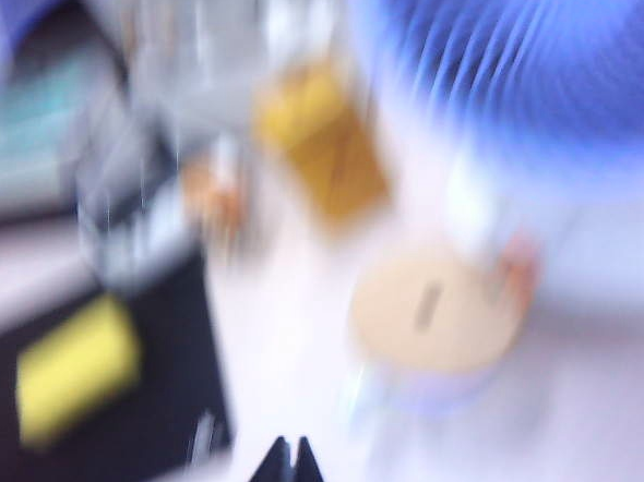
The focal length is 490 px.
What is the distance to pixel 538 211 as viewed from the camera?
1.116ft

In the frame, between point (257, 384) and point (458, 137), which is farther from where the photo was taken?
point (257, 384)

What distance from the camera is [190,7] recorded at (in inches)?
23.12

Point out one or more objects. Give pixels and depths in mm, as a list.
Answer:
- sponge (73, 369): 443 mm
- mug (436, 324): 289 mm

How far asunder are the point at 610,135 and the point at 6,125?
0.767 metres

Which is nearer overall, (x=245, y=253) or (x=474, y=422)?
(x=474, y=422)

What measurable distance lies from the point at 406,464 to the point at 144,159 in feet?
1.772

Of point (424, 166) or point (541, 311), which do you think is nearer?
point (541, 311)

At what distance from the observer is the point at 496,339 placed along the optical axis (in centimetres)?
26.9

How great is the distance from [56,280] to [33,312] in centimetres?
4.4

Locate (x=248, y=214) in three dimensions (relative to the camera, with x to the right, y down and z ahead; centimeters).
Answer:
(-6.7, -2.4, 45.2)

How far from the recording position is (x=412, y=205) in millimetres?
468

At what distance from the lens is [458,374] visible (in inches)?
10.43

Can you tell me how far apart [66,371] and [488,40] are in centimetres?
42.6

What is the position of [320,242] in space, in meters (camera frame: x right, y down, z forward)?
(-0.002, 0.002, 0.482)

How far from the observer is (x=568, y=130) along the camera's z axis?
0.733ft

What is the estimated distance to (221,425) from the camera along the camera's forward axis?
15.34 inches

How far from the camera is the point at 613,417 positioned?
0.294 m
